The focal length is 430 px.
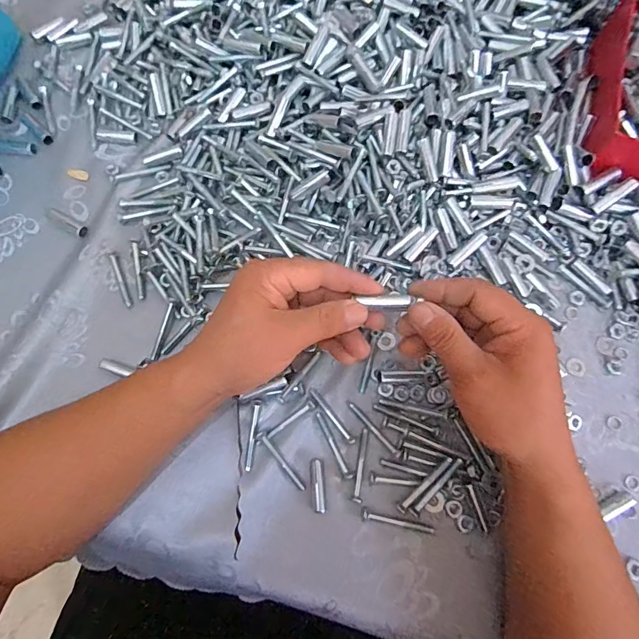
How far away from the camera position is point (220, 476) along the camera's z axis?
1.138 ft

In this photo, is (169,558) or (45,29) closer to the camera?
(169,558)

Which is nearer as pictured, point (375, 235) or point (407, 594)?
point (407, 594)

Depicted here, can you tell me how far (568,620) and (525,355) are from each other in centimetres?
16.2

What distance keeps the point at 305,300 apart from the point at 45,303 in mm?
239

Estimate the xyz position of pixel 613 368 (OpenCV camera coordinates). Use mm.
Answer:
(251, 42, 369)

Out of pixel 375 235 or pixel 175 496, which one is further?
pixel 375 235

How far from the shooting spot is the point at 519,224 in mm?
403

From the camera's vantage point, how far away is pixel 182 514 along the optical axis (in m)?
0.34

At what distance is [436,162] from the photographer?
1.298 feet

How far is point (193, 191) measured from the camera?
15.88 inches

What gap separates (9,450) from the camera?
27.9 centimetres

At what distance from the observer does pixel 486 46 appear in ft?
1.47

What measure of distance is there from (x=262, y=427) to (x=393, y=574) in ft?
0.49

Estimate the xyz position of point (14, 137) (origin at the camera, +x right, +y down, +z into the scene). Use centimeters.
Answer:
(-30.9, -18.4, 43.9)

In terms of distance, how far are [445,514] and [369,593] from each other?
8.1 centimetres

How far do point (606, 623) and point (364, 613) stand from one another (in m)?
0.15

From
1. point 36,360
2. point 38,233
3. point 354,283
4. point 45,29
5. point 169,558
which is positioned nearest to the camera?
point 354,283

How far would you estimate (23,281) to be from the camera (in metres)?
0.39

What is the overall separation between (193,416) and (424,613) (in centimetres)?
22.5

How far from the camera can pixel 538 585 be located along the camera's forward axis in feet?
0.92

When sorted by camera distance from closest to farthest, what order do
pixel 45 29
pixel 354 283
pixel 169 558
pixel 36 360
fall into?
pixel 354 283 < pixel 169 558 < pixel 36 360 < pixel 45 29

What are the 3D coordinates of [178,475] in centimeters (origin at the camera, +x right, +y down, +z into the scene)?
(-11.4, 12.6, 35.0)
